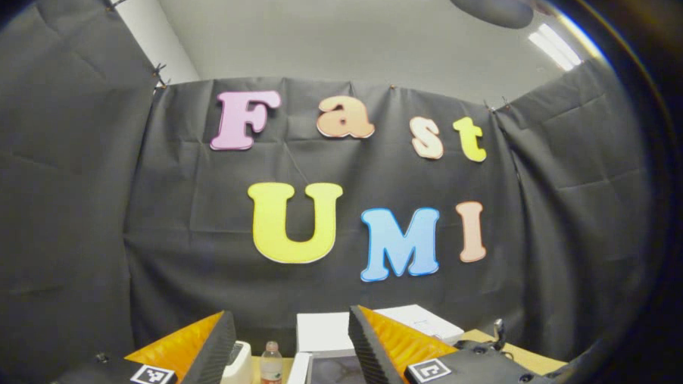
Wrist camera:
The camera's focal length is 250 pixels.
[request] What depth does the camera see the microwave oven at pixel x=334, y=363 at (inches)?
[reply] 23.2 inches
[request] So which is further, point x=435, y=81 or the small bottle at pixel x=270, y=368?
[reply] point x=435, y=81
[request] From the camera, how far is point x=249, y=57 (inches)?
[reply] 83.9 inches
